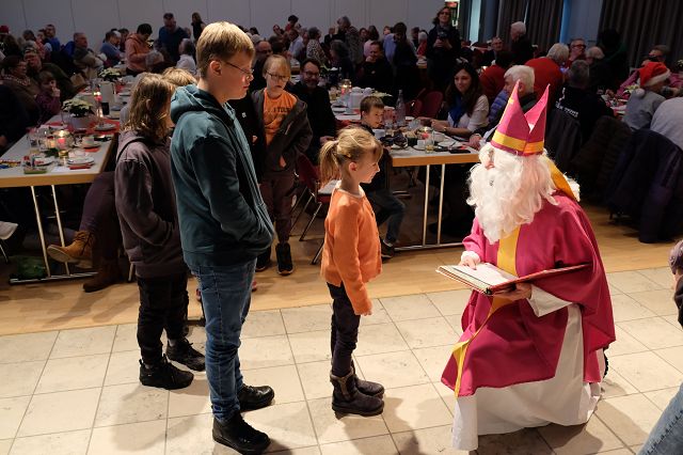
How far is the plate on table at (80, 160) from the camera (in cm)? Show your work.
Opposite edges: (67, 160), (94, 159)
Actual size ≈ 18.4 cm
Size in pixels = √((94 − 67)² + (160 − 159)²) = 27 px
Focal length ≈ 600 px
Depth = focal length × actual size ÷ size in pixels = 600 × 18.4 ÷ 27 = 408.9 cm
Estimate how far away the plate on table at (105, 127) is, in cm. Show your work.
Opposite edges: (94, 127), (116, 127)
Actual size ≈ 18.7 cm
Size in pixels = 116 − 94 = 22 px
Depth = focal length × actual size ÷ size in pixels = 600 × 18.7 ÷ 22 = 510.0 cm
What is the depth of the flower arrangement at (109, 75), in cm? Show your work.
Opposite edges: (99, 75), (121, 75)
Actual size ≈ 25.8 cm
Size in pixels = 121 − 99 = 22 px
Depth = focal length × actual size ÷ size in pixels = 600 × 25.8 ÷ 22 = 703.6 cm
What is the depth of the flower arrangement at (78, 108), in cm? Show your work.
Opposite edges: (62, 107), (93, 107)
Actual size ≈ 25.6 cm
Size in pixels = 93 − 62 = 31 px
Depth = focal length × actual size ÷ size in pixels = 600 × 25.6 ÷ 31 = 495.5 cm
